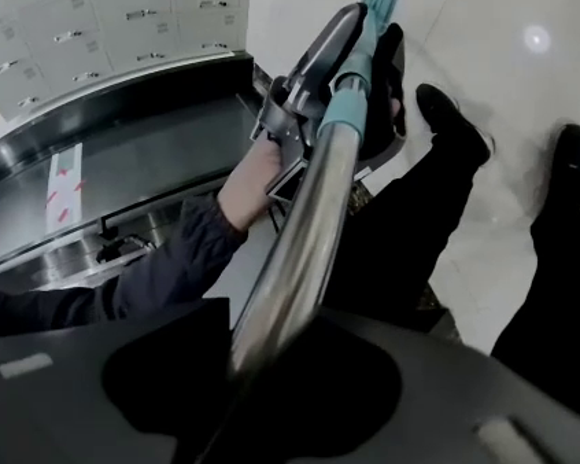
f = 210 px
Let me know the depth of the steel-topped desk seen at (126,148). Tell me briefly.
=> Maybe 84.0cm.
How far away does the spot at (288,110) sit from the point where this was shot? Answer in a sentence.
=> The spot at (288,110) sits about 16.8cm away.
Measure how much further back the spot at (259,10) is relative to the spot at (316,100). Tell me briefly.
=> 60.4cm.
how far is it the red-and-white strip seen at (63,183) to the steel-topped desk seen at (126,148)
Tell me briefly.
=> About 40.2cm, straight-line.
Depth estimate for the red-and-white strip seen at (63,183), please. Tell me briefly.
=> Depth: 67.3cm.
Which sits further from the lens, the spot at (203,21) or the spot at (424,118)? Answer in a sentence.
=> That's the spot at (203,21).
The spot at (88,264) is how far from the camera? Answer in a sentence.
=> It's roughly 61.6cm from the lens.
